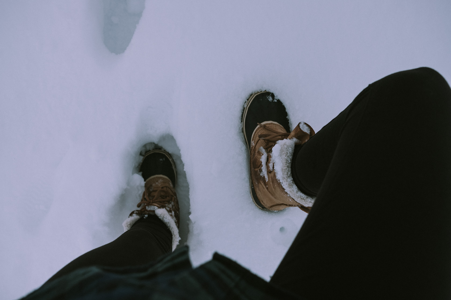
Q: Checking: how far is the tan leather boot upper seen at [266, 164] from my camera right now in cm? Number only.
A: 60.1
